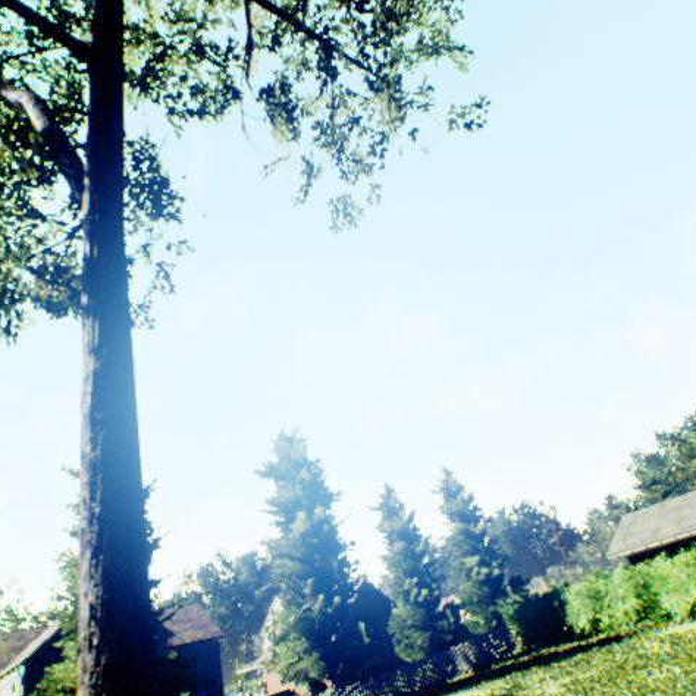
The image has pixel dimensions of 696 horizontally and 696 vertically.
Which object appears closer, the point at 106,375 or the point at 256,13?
the point at 106,375

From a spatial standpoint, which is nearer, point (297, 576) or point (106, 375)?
point (106, 375)

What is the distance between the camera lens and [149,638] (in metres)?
4.01

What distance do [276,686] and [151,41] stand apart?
156 ft

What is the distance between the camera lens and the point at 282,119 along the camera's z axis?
12.3 m

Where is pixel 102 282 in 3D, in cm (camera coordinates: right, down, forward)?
(-296, -75, 566)

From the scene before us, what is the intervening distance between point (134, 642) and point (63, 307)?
6.85 meters

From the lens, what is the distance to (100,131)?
657 centimetres

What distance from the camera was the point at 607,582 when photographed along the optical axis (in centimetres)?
2427

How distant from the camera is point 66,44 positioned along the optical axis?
689cm

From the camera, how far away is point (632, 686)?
11.8 metres

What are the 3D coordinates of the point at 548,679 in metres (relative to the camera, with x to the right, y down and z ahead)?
(7.05, 11.73, 15.77)

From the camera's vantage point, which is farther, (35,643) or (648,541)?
(35,643)

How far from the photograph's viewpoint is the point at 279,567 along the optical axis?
21983 millimetres

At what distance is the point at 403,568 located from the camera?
2637 centimetres

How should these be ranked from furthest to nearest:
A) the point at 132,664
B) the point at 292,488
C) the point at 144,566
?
the point at 292,488
the point at 144,566
the point at 132,664

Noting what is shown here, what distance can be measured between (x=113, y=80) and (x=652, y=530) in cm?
3208

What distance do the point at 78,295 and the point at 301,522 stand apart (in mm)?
17418

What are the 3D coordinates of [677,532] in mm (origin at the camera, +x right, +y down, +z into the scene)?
(17540, 9946, 24693)

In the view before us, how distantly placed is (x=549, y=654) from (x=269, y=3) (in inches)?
1061

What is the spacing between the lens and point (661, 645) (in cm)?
1650

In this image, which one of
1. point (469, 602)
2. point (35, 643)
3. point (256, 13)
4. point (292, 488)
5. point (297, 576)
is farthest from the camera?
point (35, 643)

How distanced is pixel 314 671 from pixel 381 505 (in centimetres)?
1156
